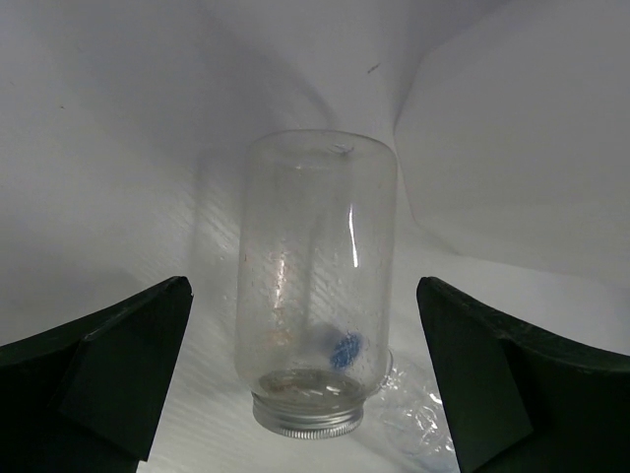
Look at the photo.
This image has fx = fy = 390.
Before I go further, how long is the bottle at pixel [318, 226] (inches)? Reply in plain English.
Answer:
The estimate for the length of the bottle at pixel [318, 226] is 6.5 inches.
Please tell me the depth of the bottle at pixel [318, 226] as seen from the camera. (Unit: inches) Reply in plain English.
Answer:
Looking through the camera, the bottle at pixel [318, 226] is about 9.0 inches away.
